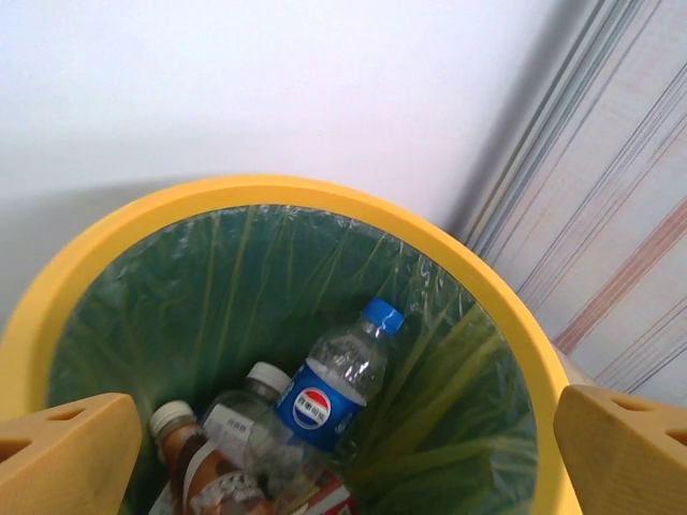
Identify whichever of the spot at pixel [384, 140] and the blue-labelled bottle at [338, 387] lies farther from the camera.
spot at pixel [384, 140]
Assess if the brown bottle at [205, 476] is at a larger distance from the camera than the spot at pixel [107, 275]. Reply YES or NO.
YES
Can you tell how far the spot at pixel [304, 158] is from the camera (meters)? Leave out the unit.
0.567
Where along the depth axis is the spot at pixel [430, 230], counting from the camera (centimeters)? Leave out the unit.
30.6
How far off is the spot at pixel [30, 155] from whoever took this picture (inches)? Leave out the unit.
15.1
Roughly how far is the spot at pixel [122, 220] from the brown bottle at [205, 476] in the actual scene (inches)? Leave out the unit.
6.9
